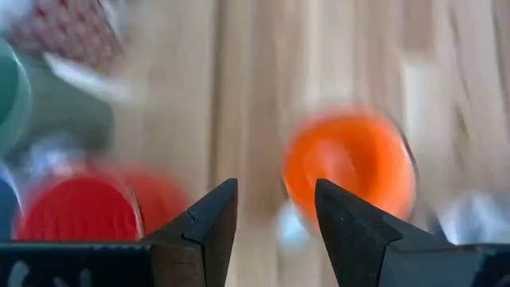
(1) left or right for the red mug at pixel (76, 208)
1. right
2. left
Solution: 2. left
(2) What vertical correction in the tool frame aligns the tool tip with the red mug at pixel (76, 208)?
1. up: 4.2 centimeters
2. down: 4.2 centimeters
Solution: 2. down: 4.2 centimeters
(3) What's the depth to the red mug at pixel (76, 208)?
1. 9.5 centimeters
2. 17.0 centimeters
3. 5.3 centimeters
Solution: 2. 17.0 centimeters
